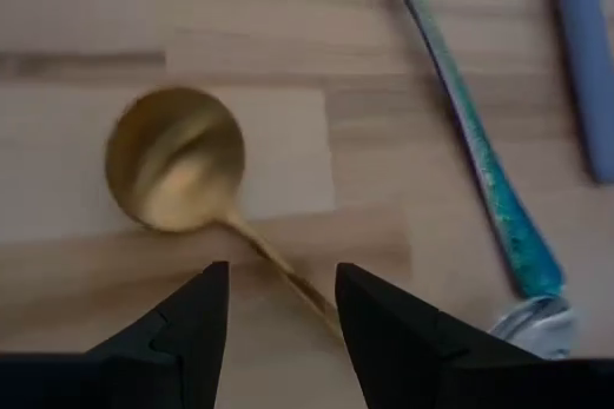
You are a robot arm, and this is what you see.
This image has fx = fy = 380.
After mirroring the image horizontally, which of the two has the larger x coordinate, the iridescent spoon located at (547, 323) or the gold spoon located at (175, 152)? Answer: the gold spoon
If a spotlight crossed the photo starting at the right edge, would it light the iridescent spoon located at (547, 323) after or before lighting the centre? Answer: before
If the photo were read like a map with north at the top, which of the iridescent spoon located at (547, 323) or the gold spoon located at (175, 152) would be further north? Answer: the gold spoon
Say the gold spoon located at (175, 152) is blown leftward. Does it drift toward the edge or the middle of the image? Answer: the edge
